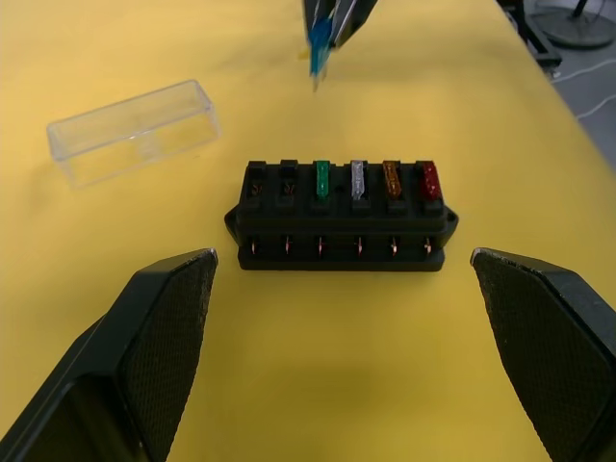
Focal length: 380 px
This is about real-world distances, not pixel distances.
Q: Please estimate how far the spot at (286,232) lies from the spot at (239,212). Use a full sentence.
A: Measured point to point, the spot at (286,232) and the spot at (239,212) are 2.2 cm apart.
Q: Is the spot at (580,339) at less than 9.7 cm from the camera? Yes or no?
A: yes
Q: Looking at this photo, what's the depth of the spot at (363,284)? Use a full sentence.
A: The distance between the lens and the spot at (363,284) is 17.0 cm.
Q: Is the spot at (286,232) farther from the camera than the spot at (80,181), or is it the other way around? Use a full sentence.
A: Comparing the spot at (80,181) and the spot at (286,232), the more distant object is the spot at (80,181).
Q: please estimate depth for the spot at (444,220)
Use a full sentence.
A: The image puts the spot at (444,220) at a depth of 15.6 cm.
Q: Tell me the distance between the camera and the spot at (328,234). Use a full sentence.
A: The spot at (328,234) lies at roughly 16.0 cm from the camera.
Q: Tell me how far into the scene the spot at (239,212) sits, measured from the camera. Use a full sentence.
A: Relative to the camera, the spot at (239,212) sits at a depth of 16.0 cm.
Q: distance the spot at (80,181) and the spot at (444,220)
Use a full sentence.
A: The distance separating the spot at (80,181) and the spot at (444,220) is roughly 19.8 cm.
